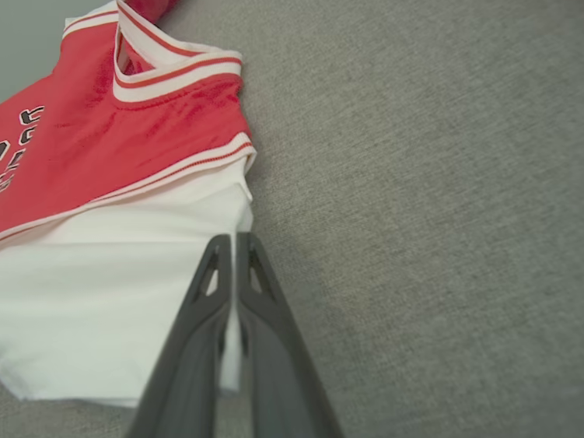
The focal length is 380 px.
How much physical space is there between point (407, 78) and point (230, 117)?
3.10 inches

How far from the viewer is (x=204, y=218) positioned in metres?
0.14

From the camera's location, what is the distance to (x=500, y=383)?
0.370ft

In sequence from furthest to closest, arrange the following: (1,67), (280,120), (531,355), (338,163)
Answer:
1. (1,67)
2. (280,120)
3. (338,163)
4. (531,355)

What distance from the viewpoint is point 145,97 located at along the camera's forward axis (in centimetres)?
20.4

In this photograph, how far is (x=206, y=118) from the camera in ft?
0.62

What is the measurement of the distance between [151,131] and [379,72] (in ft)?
0.37

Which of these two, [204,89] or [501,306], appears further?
[204,89]

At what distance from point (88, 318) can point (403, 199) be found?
0.396ft

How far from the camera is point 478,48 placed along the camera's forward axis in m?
0.16

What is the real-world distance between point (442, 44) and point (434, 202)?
7.5cm

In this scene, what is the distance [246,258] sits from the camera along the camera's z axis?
9.3 centimetres

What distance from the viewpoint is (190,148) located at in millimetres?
175

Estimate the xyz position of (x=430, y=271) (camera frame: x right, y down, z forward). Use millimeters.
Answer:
(42, 16, 130)

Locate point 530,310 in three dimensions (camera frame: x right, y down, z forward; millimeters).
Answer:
(64, 25, 118)

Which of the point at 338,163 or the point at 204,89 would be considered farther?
the point at 204,89

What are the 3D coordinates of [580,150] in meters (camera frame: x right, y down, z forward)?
(0.087, -0.021, 0.131)

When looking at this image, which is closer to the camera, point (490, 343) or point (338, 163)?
point (490, 343)

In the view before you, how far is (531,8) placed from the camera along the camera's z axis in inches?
6.42

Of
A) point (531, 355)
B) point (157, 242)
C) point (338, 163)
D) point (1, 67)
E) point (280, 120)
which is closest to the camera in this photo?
point (531, 355)

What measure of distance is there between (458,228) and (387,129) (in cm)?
4.8

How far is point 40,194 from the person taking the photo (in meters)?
0.19

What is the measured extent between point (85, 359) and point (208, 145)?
0.10 m
